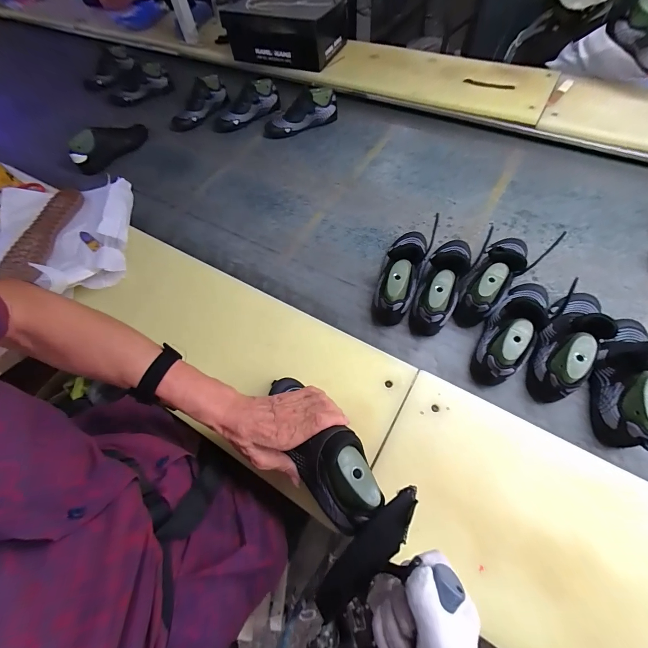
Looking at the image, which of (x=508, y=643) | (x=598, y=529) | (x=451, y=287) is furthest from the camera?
(x=451, y=287)

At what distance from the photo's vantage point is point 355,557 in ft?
1.162

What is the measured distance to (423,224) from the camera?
75.2 cm

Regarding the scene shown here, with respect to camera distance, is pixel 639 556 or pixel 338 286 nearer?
pixel 639 556

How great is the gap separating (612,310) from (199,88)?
1.243 m

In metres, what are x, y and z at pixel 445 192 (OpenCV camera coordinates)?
(0.311, -0.336, 0.808)

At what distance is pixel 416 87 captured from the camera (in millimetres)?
988

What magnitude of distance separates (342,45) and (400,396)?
4.042 feet

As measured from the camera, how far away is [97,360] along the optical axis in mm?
357

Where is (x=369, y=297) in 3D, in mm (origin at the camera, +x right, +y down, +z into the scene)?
(97, -56, 665)

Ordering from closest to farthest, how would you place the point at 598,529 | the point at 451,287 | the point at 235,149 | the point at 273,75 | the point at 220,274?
1. the point at 598,529
2. the point at 451,287
3. the point at 220,274
4. the point at 235,149
5. the point at 273,75

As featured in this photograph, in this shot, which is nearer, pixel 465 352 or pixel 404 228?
pixel 465 352

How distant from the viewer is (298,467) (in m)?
0.414

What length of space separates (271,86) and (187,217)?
0.508 meters

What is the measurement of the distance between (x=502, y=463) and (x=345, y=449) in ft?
0.803

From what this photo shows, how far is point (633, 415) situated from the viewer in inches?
18.10

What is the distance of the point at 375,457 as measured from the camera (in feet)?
1.546

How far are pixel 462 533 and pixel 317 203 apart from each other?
741mm

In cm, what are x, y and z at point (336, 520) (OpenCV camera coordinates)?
(1.5, 23.8, 38.4)

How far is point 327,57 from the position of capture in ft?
3.554

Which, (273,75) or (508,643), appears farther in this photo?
(273,75)

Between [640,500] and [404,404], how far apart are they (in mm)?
324

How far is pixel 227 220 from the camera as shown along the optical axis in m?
0.794
